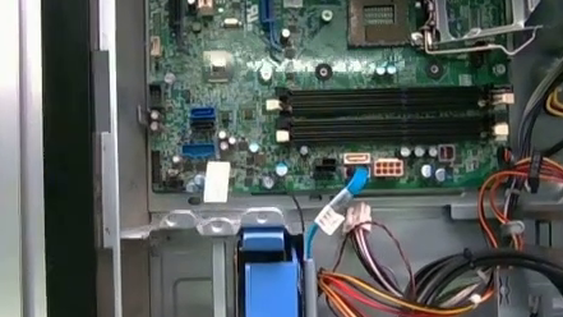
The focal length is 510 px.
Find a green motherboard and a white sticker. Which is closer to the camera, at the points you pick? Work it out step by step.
Green motherboard: pixel (292, 73), depth ~ 34.3 cm
White sticker: pixel (216, 188), depth ~ 28.4 cm
Comparison: 28.4 < 34.3
Answer: white sticker
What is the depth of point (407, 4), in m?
0.340
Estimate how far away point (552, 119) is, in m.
0.347
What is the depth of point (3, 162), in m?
0.368
